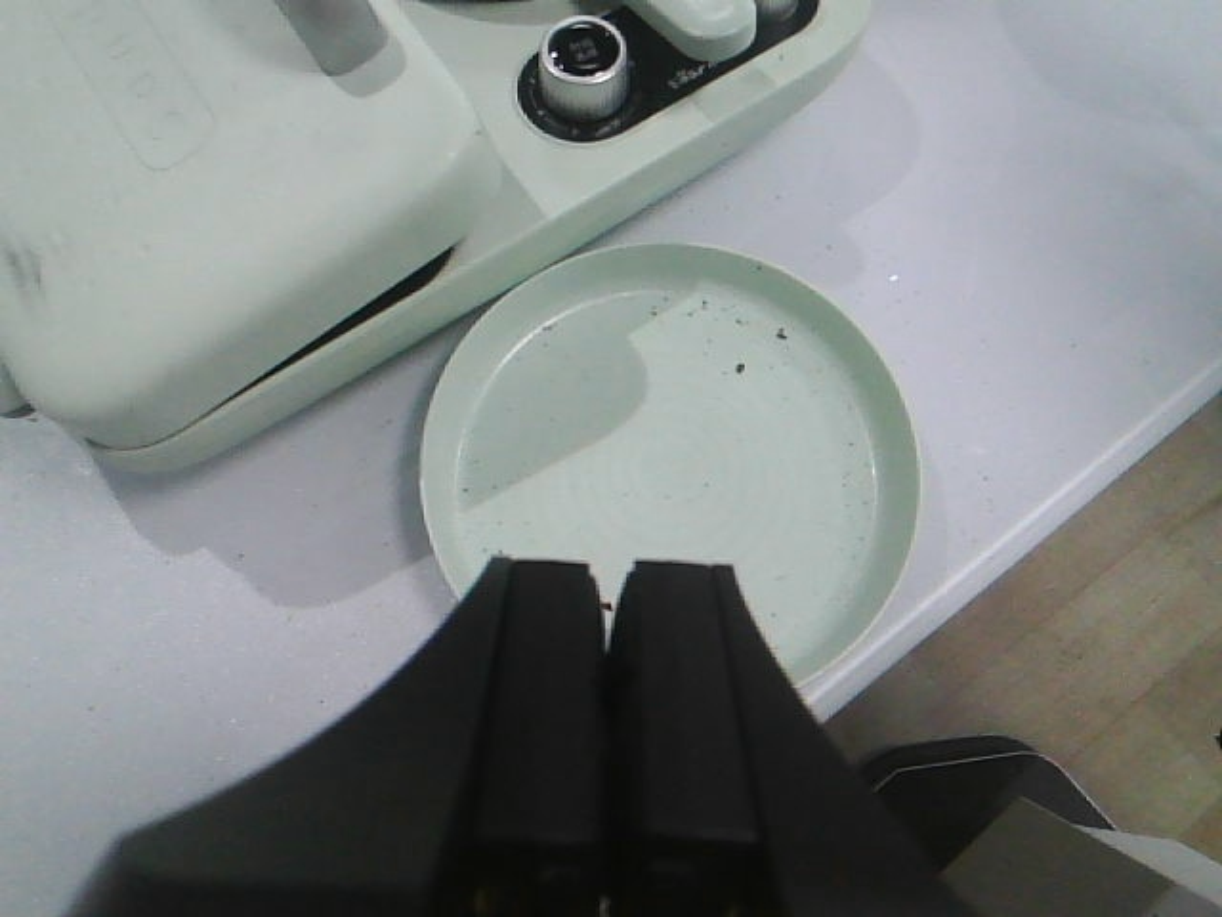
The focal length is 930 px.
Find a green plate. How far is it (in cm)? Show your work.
Position in the image: (659, 402)
Edge pixels: (440, 382), (917, 506)
Size in the image = sqrt((917 - 440)^2 + (506 - 382)^2) = 493 px
True size: about 18.3 cm
Distance from the camera = focal length * true size / size in the image = 930 * 18.3 / 493 = 34.5 cm
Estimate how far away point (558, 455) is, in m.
0.361
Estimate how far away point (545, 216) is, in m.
0.339
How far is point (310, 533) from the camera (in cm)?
35.4
